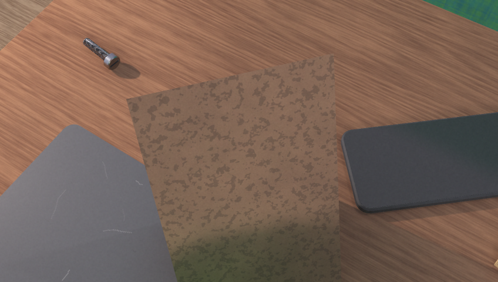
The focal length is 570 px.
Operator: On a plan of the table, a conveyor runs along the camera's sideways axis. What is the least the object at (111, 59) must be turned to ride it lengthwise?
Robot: about 41 degrees
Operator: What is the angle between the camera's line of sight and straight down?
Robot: about 30 degrees
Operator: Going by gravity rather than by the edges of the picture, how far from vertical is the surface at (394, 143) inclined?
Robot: about 90 degrees
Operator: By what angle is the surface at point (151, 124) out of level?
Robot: about 64 degrees
